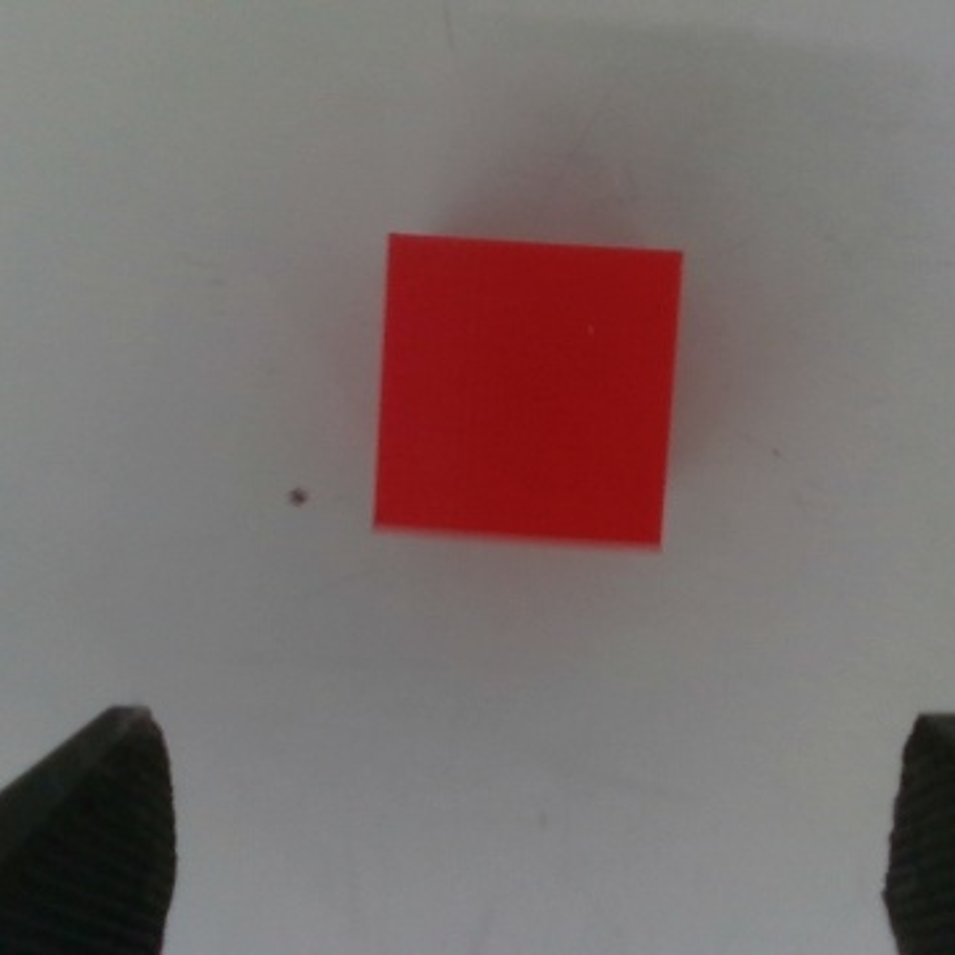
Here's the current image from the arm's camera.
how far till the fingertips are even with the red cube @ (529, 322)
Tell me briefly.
0.100 m forward.
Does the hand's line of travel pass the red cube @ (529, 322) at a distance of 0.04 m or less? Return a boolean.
true
